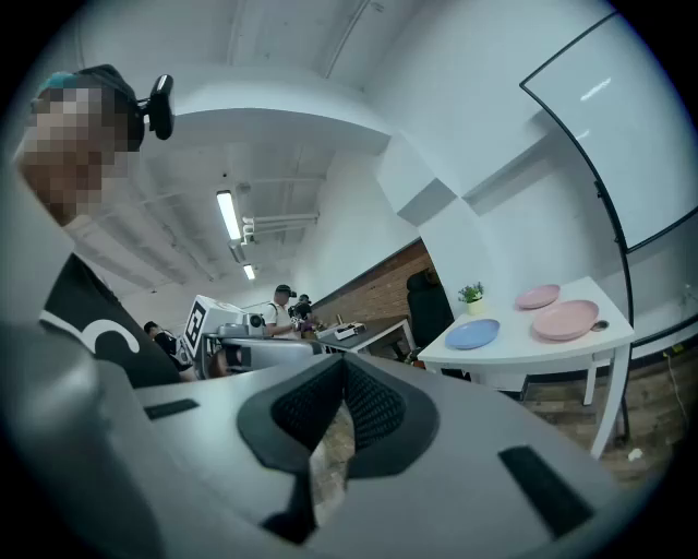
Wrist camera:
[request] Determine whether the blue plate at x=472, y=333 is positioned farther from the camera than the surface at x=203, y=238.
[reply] no
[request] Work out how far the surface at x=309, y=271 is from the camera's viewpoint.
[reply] The depth is 404.5 cm.
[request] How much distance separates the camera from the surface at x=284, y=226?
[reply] Maybe 283.5 cm.
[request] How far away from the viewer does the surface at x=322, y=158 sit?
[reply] I'd estimate 207.6 cm.
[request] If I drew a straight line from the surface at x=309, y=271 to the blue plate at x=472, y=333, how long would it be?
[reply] They're about 375.6 cm apart.
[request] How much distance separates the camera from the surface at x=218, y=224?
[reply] Close to 277.8 cm.
